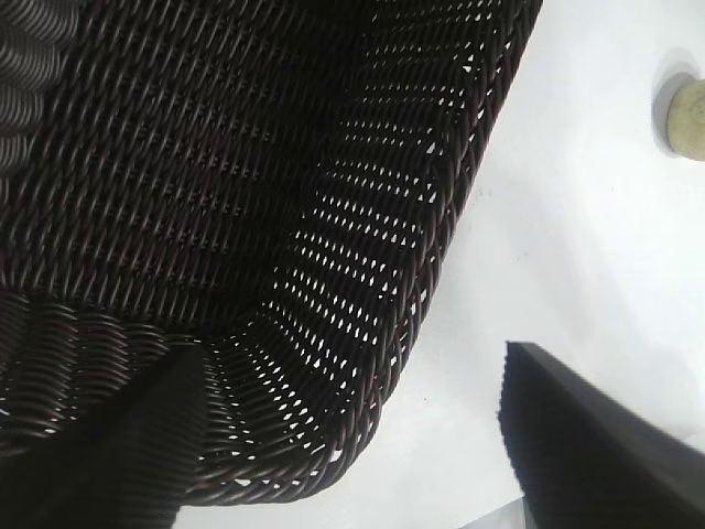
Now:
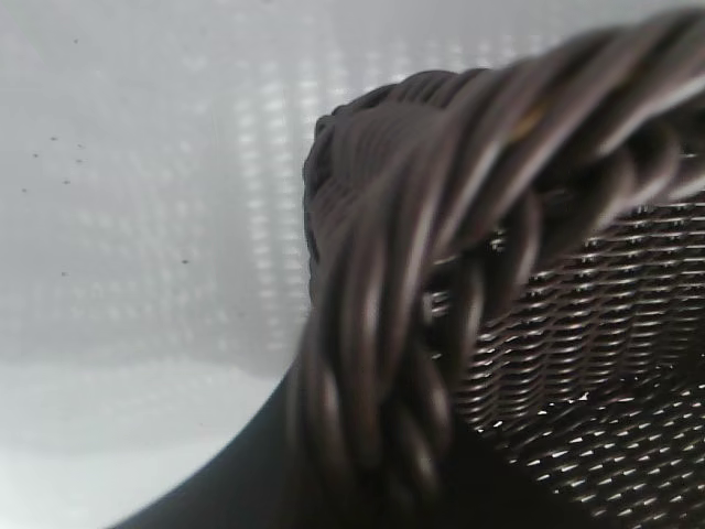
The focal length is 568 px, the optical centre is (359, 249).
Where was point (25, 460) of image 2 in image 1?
out of view
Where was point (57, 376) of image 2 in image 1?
out of view
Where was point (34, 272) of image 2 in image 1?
out of view
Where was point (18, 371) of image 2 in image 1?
out of view
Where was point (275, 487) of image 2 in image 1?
on the gripper
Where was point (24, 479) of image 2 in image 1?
out of view
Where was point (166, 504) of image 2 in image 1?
on the gripper
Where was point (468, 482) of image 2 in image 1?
on the gripper
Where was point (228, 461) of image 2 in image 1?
on the gripper
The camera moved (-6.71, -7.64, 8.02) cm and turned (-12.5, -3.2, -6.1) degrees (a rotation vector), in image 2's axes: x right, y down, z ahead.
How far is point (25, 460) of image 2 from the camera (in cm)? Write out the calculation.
In image 1: out of view, so can't triangulate
Estimated depth: about 20.7 cm
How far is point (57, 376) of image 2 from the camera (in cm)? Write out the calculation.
In image 1: out of view, so can't triangulate
Estimated depth: about 19.9 cm
